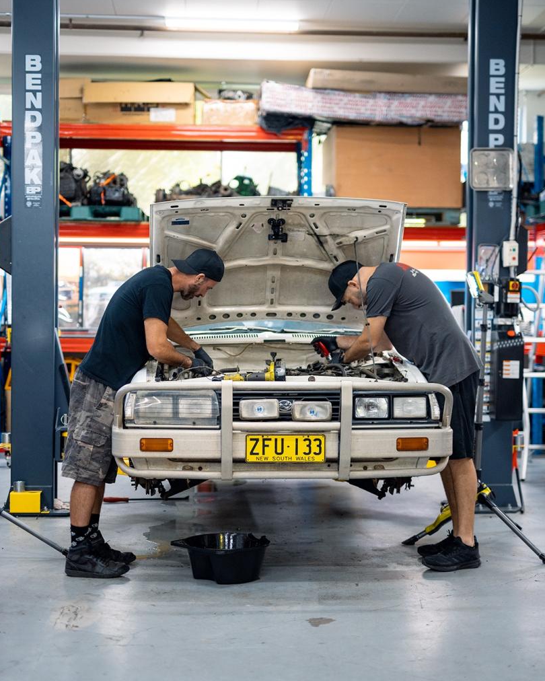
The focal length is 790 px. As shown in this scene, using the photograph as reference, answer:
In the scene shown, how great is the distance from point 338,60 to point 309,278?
4.86 m

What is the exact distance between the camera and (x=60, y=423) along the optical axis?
15.8ft

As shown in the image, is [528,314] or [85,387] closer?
[85,387]

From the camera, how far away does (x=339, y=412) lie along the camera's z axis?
11.3 ft

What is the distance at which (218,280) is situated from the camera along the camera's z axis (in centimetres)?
403

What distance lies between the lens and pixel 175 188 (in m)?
8.13

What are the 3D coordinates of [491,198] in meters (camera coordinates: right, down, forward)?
(1.40, -0.91, 5.08)

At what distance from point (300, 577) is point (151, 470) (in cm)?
86

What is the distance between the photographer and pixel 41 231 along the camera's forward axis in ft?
15.8

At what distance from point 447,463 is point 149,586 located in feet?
4.75

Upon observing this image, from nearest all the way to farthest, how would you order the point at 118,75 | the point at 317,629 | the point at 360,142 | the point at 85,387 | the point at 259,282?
the point at 317,629, the point at 85,387, the point at 259,282, the point at 360,142, the point at 118,75

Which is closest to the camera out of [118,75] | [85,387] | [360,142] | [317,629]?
[317,629]

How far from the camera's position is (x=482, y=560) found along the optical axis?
395cm

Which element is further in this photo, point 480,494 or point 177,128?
point 177,128

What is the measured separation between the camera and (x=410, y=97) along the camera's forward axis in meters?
7.93

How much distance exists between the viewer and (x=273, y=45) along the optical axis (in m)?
8.92

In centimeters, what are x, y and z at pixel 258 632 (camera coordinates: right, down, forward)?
(-5, 107, 290)

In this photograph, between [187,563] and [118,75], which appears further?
[118,75]

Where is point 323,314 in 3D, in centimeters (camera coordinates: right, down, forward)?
(32, -16, 493)

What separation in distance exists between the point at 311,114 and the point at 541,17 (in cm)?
285

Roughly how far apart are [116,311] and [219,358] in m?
1.21

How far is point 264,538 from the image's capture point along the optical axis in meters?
3.65

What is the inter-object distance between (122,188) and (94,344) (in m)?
4.63
